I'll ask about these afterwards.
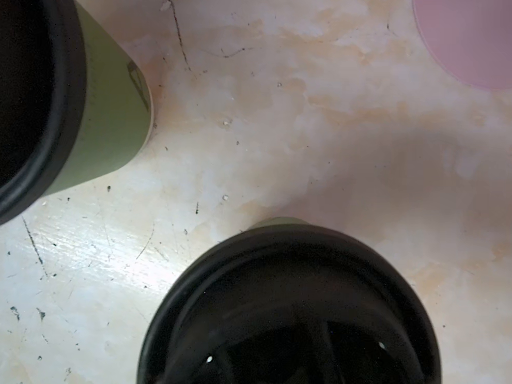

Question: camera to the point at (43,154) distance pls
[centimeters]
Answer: I'd say 9.6 centimetres.

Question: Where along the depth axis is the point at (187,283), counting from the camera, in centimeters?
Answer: It's roughly 9.7 centimetres from the lens.

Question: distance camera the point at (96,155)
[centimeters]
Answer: About 13.6 centimetres.

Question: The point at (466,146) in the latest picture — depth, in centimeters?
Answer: Roughly 19.5 centimetres.

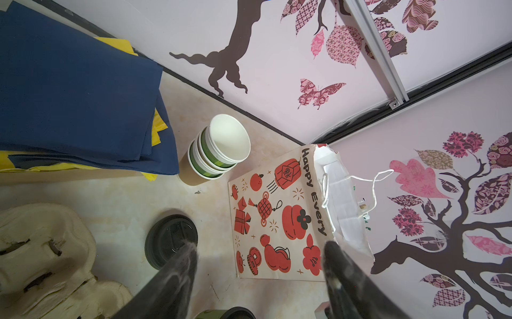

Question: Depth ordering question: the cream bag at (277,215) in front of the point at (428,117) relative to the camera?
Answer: yes

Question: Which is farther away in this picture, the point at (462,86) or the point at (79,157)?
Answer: The point at (462,86), I'd say.

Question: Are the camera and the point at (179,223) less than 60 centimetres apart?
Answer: yes

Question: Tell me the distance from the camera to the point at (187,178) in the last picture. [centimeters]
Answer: It's roughly 37.2 centimetres from the lens.

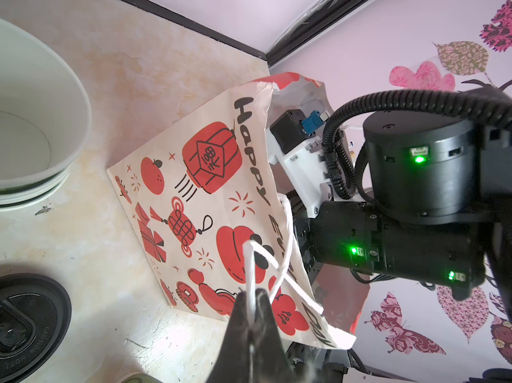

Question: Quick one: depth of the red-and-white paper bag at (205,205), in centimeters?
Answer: 19.6 centimetres from the camera.

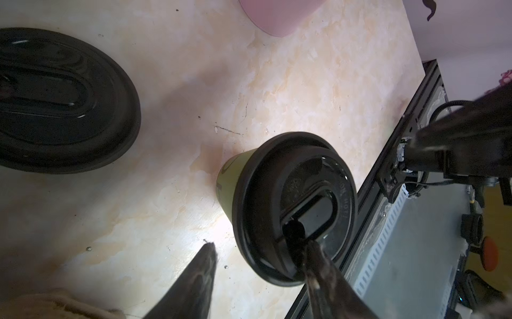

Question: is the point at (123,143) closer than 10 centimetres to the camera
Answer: no

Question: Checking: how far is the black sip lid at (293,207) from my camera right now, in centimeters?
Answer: 9.5 centimetres or so.

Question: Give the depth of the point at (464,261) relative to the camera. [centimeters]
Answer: Looks like 57.3 centimetres.

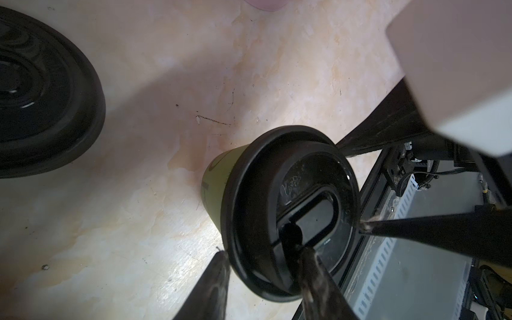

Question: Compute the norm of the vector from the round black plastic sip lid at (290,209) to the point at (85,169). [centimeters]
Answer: Just about 15.5 centimetres.

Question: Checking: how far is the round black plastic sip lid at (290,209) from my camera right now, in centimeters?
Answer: It's roughly 9.3 centimetres from the lens.

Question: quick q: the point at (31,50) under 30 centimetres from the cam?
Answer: yes

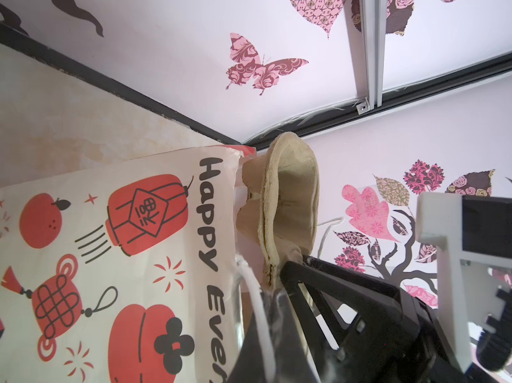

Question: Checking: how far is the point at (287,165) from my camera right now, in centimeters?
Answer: I'd estimate 20.6 centimetres.

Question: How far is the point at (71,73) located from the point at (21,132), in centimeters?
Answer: It comes to 12.2 centimetres.

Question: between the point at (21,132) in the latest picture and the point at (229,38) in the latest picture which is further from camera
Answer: The point at (229,38) in the latest picture is farther.

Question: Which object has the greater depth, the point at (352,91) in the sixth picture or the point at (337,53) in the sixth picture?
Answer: That's the point at (352,91) in the sixth picture.

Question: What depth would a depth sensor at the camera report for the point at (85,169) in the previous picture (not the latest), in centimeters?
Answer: Estimated at 15.4 centimetres.

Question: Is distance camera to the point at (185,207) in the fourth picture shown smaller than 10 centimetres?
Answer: no

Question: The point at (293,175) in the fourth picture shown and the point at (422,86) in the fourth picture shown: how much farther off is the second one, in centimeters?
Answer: The point at (422,86) in the fourth picture shown is 35.1 centimetres farther back.

